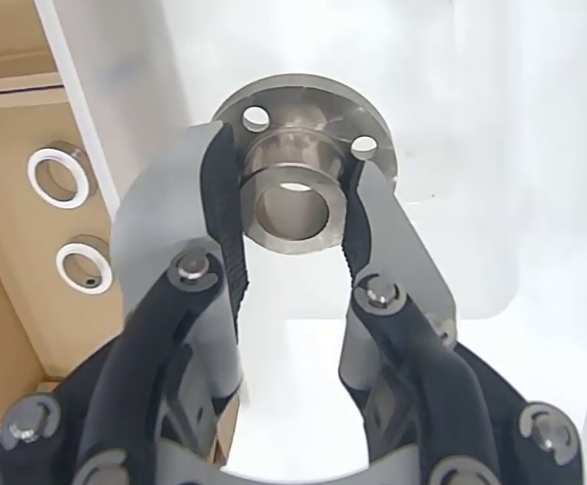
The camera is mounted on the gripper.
[request] Please estimate how far the surface at (30, 22) lies from the surface at (111, 358). Tell me briefly.
[reply] Straight-line distance, the surface at (30, 22) to the surface at (111, 358): 11.9 inches.
[request] What's the camera's distance to the surface at (324, 56)? Tell me briefly.
[reply] The estimated depth of the surface at (324, 56) from the camera is 10.7 inches.
[request] How far away from the viewer does the surface at (532, 463) sit? Tell me briefly.
[reply] From where the picture was taken, the surface at (532, 463) is about 2.9 inches away.
